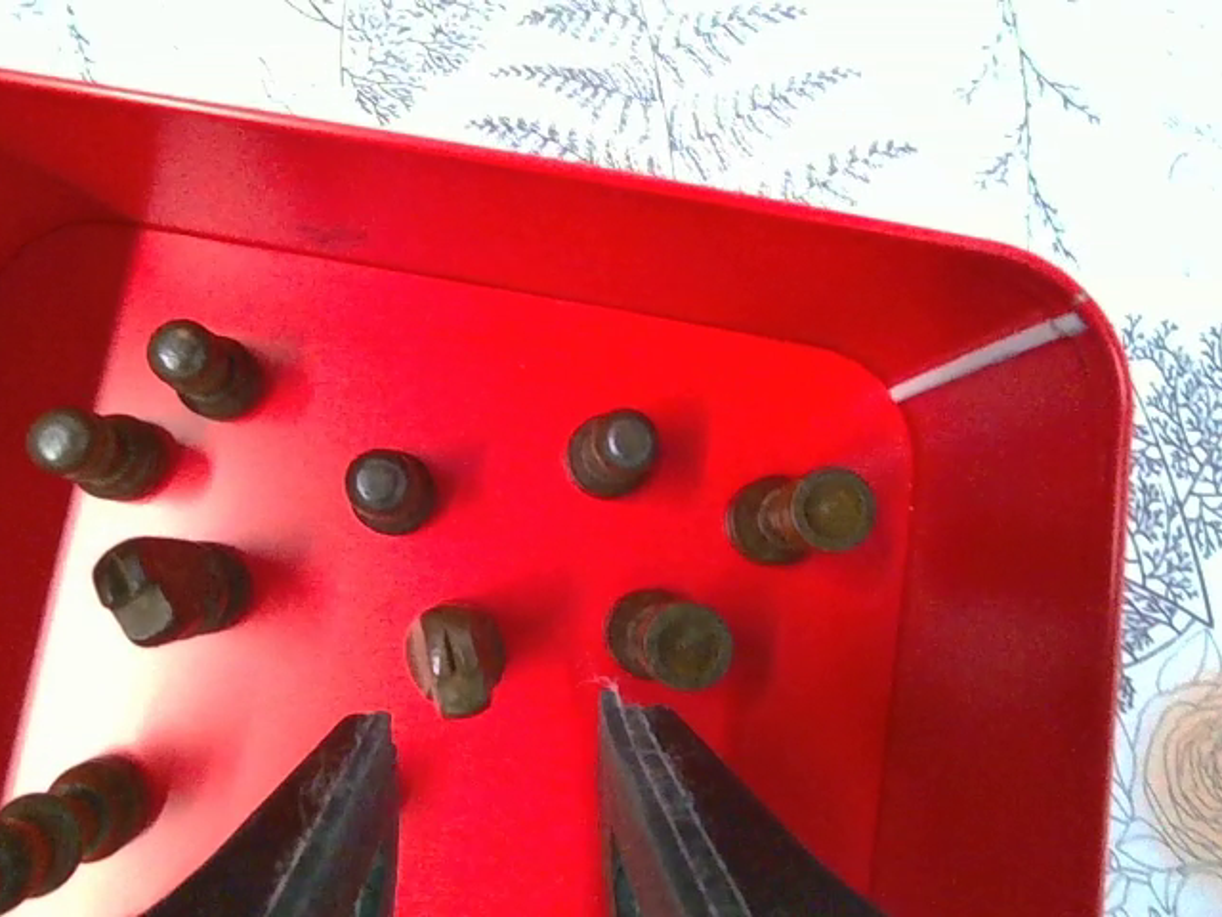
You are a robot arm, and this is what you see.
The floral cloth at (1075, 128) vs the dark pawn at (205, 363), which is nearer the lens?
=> The dark pawn
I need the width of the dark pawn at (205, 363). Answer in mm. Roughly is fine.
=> 13 millimeters
